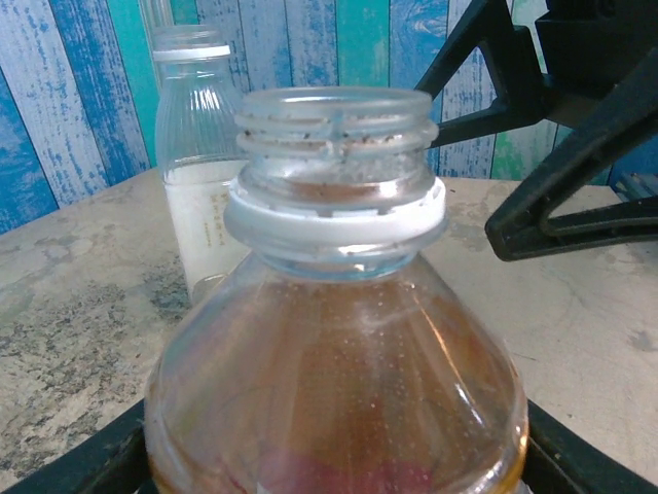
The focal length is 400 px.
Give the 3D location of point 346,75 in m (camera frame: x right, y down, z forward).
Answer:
(0.025, -0.270, 0.629)

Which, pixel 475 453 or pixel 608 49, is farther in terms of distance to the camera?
pixel 608 49

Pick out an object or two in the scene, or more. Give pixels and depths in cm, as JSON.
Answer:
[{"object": "amber bottle", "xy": [339, 360], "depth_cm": 6.0}]

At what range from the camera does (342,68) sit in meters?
0.626

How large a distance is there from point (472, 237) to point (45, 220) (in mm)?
521

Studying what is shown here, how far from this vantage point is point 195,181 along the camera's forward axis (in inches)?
8.88

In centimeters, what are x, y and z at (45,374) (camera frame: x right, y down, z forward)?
(-19.2, 8.5, 26.7)

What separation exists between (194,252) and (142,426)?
0.628 feet

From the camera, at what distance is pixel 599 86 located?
0.164m

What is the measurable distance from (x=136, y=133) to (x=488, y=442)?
74.7 cm

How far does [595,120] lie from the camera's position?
0.094 meters

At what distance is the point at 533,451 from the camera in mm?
65

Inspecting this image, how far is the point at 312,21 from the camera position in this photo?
0.609 meters

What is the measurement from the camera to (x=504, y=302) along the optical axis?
31.6 cm

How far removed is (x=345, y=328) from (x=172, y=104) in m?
0.200

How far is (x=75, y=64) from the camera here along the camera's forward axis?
0.566 meters

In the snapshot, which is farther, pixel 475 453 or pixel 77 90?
pixel 77 90

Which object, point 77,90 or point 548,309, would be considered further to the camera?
point 77,90
